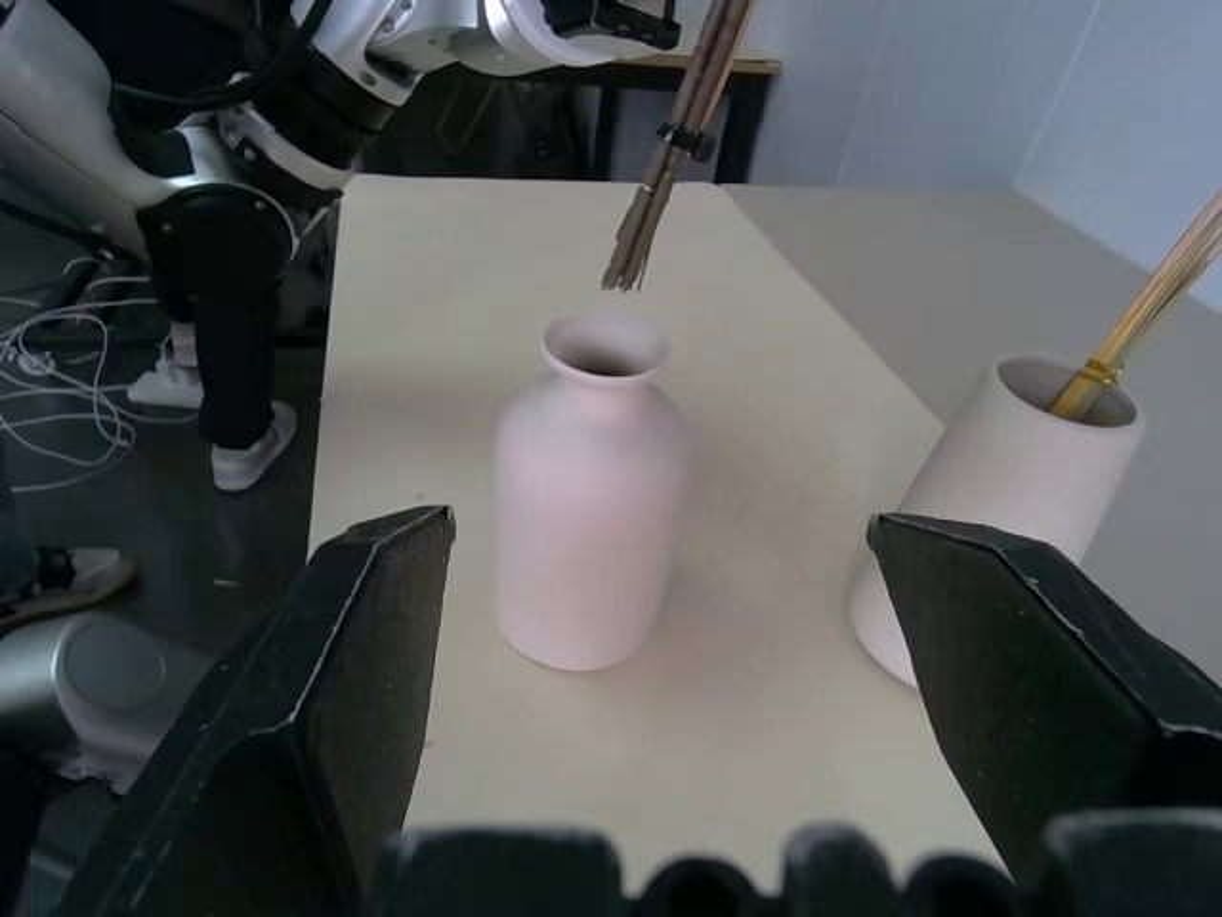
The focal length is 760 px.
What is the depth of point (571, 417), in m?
0.26
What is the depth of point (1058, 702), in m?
0.07
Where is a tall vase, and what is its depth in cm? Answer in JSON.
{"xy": [592, 444], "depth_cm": 25.7}
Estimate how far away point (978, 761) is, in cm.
7.8
